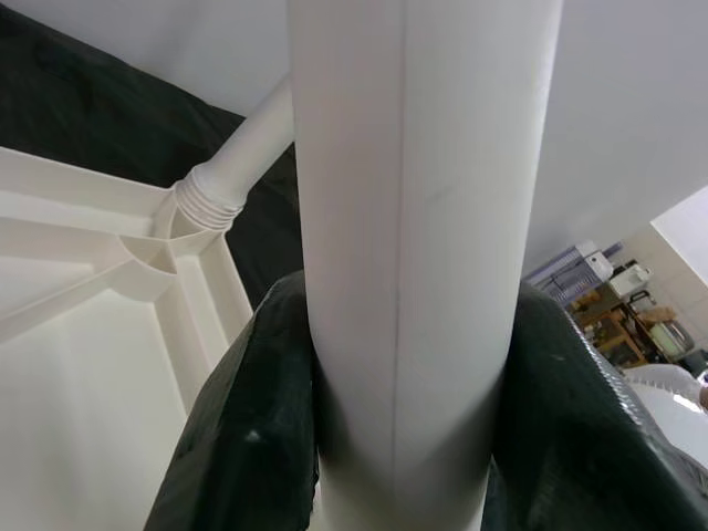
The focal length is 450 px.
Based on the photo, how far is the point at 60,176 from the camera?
28.1cm

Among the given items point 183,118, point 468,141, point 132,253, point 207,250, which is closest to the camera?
point 468,141

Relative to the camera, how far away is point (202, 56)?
427mm

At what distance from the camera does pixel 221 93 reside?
1.527 ft

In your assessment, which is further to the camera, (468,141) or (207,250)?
(207,250)

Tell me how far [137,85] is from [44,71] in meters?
0.076

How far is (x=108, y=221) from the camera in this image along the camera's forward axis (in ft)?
0.986

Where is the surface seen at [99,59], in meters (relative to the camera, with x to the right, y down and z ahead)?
(-0.225, -0.181, 0.380)

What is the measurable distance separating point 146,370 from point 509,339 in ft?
0.788

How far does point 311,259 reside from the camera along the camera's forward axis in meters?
0.063

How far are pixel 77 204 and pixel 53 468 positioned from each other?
6.68 inches

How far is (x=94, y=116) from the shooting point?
14.09 inches

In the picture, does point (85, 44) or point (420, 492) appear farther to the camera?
point (85, 44)

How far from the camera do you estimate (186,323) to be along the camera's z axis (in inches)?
11.16

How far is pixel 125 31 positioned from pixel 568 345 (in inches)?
17.54

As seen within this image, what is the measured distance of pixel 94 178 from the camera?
295 mm

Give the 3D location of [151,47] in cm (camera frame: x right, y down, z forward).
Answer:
(-18.8, -20.0, 39.8)

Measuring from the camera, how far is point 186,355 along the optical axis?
27.8cm

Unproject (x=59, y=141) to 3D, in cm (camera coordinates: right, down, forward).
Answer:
(-21.3, -9.0, 31.2)

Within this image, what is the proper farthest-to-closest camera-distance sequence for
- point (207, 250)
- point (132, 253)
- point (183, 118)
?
point (183, 118) > point (207, 250) > point (132, 253)

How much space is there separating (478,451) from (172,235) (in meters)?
0.299

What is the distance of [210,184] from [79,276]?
11.8 cm

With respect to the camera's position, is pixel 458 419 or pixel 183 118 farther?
pixel 183 118
